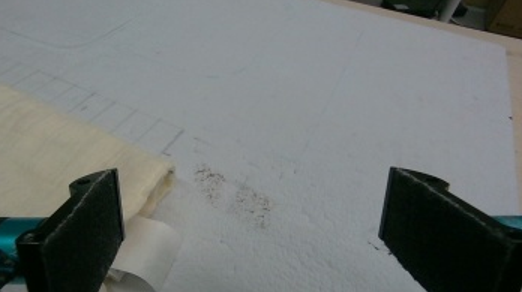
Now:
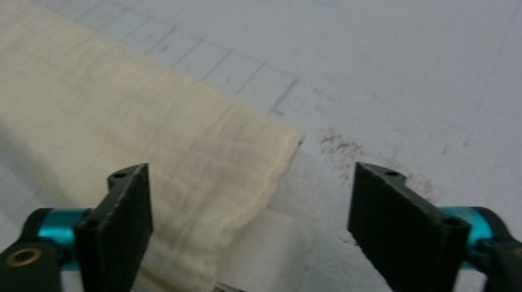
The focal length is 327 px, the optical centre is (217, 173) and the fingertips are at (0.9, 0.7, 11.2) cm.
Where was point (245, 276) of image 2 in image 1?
[126, 264]
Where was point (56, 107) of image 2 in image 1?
out of view
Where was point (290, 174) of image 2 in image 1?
[170, 196]
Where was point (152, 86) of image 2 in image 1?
[66, 134]
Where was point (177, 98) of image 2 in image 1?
[85, 143]
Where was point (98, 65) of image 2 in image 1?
[25, 119]
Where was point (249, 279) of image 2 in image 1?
[129, 266]
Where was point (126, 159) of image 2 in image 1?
[41, 185]
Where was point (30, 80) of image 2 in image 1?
out of view
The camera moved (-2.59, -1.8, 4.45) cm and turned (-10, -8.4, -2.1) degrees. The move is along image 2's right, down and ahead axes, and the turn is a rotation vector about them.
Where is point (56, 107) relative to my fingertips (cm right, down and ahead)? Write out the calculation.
In image 1: out of view, so can't triangulate
Depth by eye ≈ 12.2 cm
Right of the camera = (x − centre x) × depth ÷ focal length = (56 − 217) × 12.2 ÷ 327 = -6.0 cm
Down from the camera = (y − centre y) × depth ÷ focal length = (107 − 173) × 12.2 ÷ 327 = -2.5 cm
From the fingertips = (right, down, depth) − fingertips = (-6.0, -2.5, 12.2) − (0.9, 0.7, 11.2) = (-6.9, -3.2, 1.0) cm
Between the fingers? no
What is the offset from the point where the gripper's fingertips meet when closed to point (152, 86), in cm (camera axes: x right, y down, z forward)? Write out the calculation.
In image 1: (66, 134)
Lens distortion: small
With the camera's turn undone = (66, 134) rotated by (10, 8.4, 2.1) degrees = (119, 73)
Disparity in x = 119 − 152 = -33 px
Pixels from centre = 119 − 217 = -98 px
Depth = (focal length × move right − pixels from centre × move ahead) ÷ disparity = (327 × (-2.59) − (-98) × 4.45) ÷ (-33) = (-846.93 − (-436.1)) ÷ (-33) = -410.83 ÷ (-33) = 12.4 cm
Right of the camera = (x − centre x) × depth ÷ focal length = (152 − 217) × 12.4 ÷ 327 = -2.5 cm
Down from the camera = (y − centre y) × depth ÷ focal length = (86 − 173) × 12.4 ÷ 327 = -3.3 cm
From the fingertips = (right, down, depth) − fingertips = (-2.5, -3.3, 12.4) − (0.9, 0.7, 11.2) = (-3.4, -4.0, 1.2) cm
Between the fingers? no
